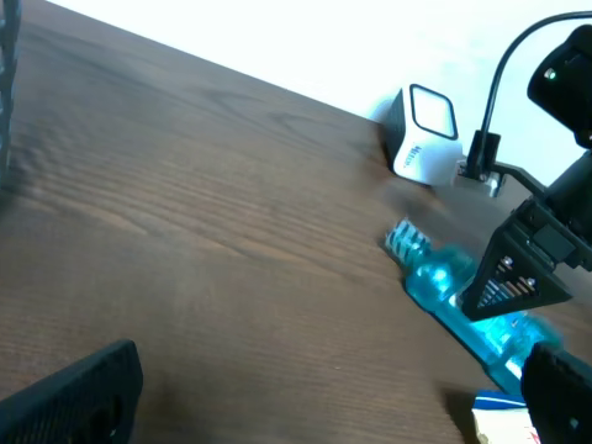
Question: How far does the hand have to reach forward to get level with the blue bottle seen at column 497, row 338?
Answer: 18 centimetres

